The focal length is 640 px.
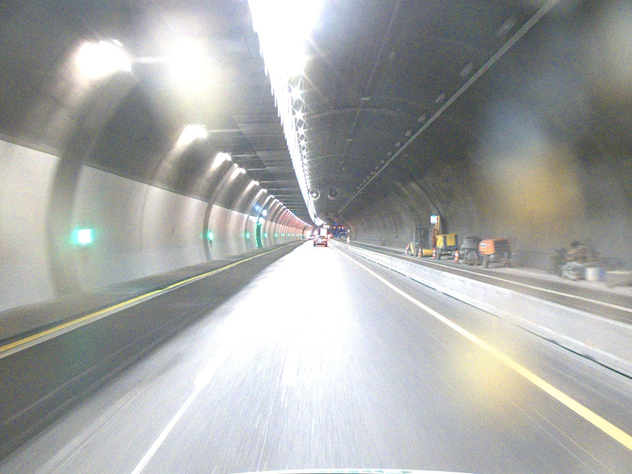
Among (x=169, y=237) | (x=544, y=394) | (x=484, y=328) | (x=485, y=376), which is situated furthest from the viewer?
(x=169, y=237)

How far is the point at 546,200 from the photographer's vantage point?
1154 inches

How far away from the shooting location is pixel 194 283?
64.1 ft

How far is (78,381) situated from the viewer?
6.65 meters

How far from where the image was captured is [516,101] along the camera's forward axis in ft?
80.9

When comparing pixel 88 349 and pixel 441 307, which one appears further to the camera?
pixel 441 307

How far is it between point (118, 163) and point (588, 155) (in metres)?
16.6

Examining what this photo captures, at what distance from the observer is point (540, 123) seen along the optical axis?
2499 centimetres

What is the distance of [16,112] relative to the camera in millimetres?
11581

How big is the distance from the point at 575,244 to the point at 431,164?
2214 centimetres

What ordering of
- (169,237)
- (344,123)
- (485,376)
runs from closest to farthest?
(485,376) < (169,237) < (344,123)

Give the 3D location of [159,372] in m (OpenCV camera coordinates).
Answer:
(-1.73, 1.42, 7.08)

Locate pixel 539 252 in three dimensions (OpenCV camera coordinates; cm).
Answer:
(1086, 70, 3082)

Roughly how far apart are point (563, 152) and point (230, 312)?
58.3 ft

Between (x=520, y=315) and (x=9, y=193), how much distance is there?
31.9ft

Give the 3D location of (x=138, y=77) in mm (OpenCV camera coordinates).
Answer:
(-4258, -3649, 15342)

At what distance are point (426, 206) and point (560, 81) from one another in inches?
1505

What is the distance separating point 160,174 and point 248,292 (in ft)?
24.9

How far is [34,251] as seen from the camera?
44.3ft

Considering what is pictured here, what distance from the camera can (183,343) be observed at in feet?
29.7

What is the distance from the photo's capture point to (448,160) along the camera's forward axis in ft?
132

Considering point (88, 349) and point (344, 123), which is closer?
point (88, 349)

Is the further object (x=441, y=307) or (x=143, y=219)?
(x=143, y=219)
